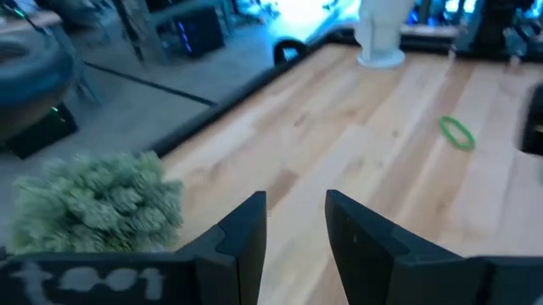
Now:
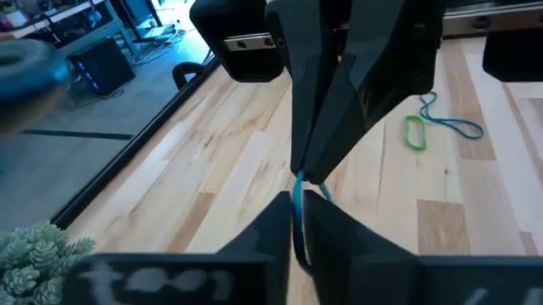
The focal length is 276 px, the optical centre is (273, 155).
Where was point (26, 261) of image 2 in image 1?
[130, 183]
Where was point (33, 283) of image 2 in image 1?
[134, 206]
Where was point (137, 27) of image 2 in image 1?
[238, 1]
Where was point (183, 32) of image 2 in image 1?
[278, 14]
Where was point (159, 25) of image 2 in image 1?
[258, 3]
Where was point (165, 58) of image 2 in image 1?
[255, 34]
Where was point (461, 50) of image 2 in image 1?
out of view
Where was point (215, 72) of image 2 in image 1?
[315, 55]
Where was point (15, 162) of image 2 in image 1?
[111, 99]
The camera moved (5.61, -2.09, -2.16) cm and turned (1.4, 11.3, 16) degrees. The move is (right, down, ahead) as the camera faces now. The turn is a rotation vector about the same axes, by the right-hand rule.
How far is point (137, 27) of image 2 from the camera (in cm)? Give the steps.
In image 1: (238, 1)
Lens distortion: small
Corrected for the turn = (238, 1) rotated by (-1.4, -11.3, -16) degrees = (139, 25)
Disparity in x = 139 - 137 = 2 px, too small to triangulate
Estimated depth ~ 426.7 cm
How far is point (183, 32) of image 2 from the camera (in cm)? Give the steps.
In image 1: (278, 14)
Lens distortion: small
Corrected for the turn = (278, 14) rotated by (-1.4, -11.3, -16) degrees = (185, 30)
Disparity in x = 185 - 183 = 2 px, too small to triangulate
Estimated depth ~ 430.2 cm
